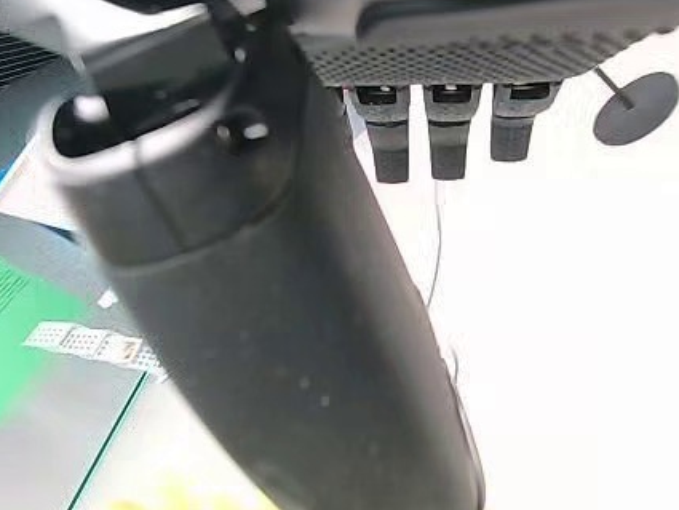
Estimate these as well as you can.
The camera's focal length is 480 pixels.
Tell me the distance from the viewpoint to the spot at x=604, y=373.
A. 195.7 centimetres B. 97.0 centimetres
B.
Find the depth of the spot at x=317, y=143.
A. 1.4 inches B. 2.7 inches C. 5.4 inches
B.
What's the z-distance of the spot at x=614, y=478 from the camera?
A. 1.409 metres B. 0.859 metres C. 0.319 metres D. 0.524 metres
B.
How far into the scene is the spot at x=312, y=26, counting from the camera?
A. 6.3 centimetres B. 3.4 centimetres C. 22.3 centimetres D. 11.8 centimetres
A.
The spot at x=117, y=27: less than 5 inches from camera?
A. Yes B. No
A.
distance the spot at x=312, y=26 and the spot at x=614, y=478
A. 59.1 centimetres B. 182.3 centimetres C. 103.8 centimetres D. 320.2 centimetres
C.
